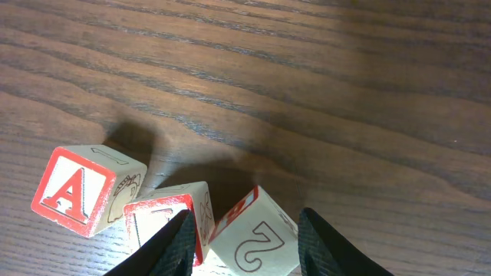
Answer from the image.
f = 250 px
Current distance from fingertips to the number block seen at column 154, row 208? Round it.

4 centimetres.

